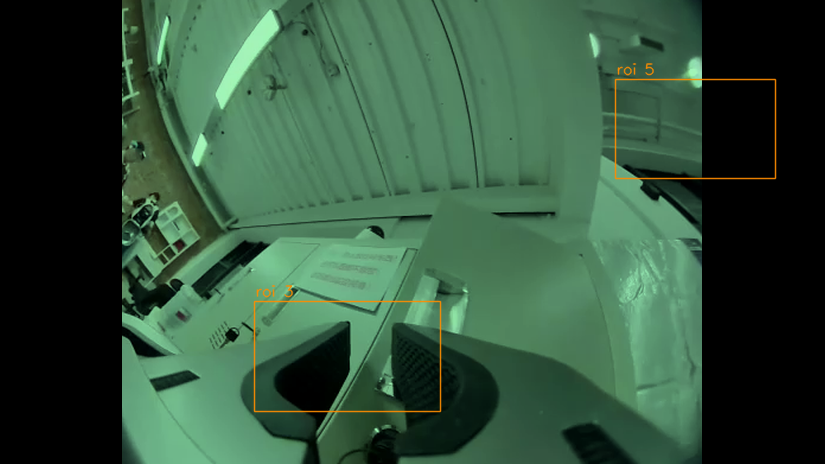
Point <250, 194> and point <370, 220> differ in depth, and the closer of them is point <370, 220>.
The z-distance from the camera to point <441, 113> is 111 cm.
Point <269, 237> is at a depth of 233 cm.
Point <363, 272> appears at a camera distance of 33 cm.
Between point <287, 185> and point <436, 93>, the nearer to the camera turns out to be point <436, 93>.
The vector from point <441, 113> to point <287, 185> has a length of 197 cm.
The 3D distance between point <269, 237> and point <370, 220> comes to 209 cm.
